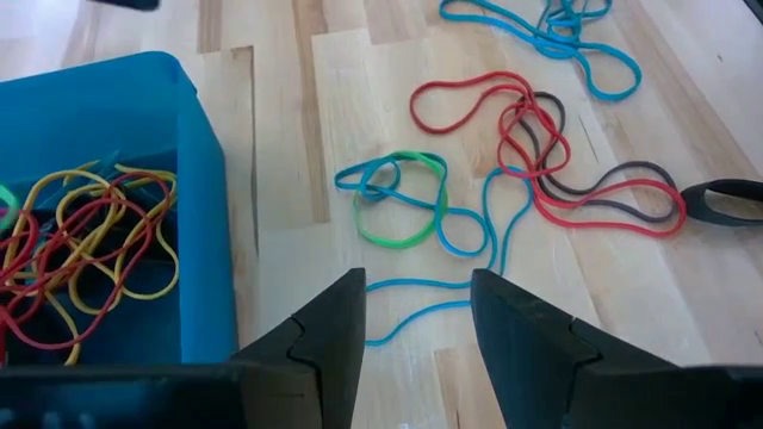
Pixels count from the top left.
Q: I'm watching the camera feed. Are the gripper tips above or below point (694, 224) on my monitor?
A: The gripper tips appear below point (694, 224) in the picture.
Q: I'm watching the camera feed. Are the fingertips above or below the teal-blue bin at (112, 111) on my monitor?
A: The fingertips appear below the teal-blue bin at (112, 111) in the picture.
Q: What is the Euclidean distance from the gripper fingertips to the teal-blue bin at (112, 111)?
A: It measures 20.8 centimeters.
